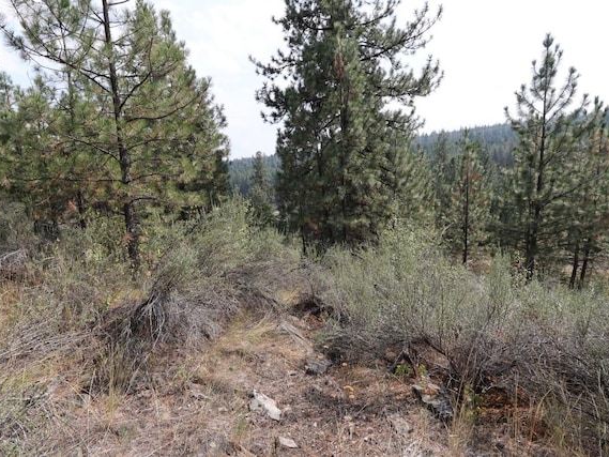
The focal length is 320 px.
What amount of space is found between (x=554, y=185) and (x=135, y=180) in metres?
12.0

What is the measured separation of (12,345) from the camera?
2193 mm

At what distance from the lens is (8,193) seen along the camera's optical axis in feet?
19.7

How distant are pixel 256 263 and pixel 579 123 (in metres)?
11.0

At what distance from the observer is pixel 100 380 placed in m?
2.72

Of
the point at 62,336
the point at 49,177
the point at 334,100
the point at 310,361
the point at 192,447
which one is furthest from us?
the point at 334,100

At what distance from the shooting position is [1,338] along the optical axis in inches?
90.0

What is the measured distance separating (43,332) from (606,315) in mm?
4460

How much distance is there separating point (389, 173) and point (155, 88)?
7.48 metres

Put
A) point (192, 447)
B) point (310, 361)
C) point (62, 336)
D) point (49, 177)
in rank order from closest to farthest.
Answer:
point (192, 447)
point (62, 336)
point (310, 361)
point (49, 177)

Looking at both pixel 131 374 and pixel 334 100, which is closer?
pixel 131 374

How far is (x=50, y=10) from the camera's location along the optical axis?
3.71m

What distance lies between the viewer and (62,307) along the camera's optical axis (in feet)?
9.70

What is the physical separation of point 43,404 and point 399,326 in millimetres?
2778

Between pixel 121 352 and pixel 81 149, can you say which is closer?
pixel 121 352

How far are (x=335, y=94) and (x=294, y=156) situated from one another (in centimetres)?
206

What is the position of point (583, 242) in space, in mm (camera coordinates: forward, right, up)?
(11584, 9786, -488)

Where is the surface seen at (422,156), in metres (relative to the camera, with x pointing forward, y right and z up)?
(14.08, 5.06, 3.09)

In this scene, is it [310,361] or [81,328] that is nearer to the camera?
[81,328]

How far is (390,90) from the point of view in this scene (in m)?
9.75

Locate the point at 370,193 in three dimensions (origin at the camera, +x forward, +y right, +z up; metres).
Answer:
(9.29, 1.89, 1.01)

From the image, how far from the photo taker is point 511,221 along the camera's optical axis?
1169 cm

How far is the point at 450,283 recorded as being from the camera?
3310 millimetres
